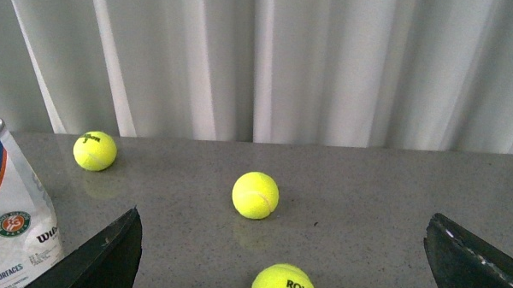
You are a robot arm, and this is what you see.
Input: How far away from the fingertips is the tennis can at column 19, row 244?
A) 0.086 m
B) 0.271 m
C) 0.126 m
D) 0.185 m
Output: B
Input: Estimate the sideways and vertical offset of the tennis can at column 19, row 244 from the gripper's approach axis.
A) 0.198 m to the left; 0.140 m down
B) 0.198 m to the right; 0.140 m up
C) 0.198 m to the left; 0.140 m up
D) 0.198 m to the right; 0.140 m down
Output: A
